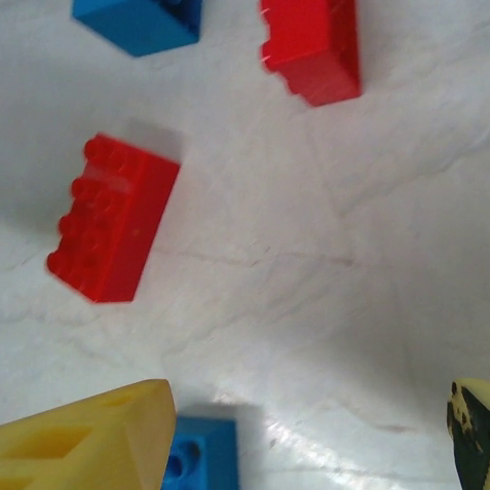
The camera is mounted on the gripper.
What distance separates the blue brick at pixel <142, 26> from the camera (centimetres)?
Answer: 16.0 cm.
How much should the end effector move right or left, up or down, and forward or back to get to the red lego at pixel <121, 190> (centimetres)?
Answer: 7.2 cm to the left / 2.4 cm up / 8.1 cm forward.
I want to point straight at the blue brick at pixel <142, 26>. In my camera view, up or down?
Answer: Up.
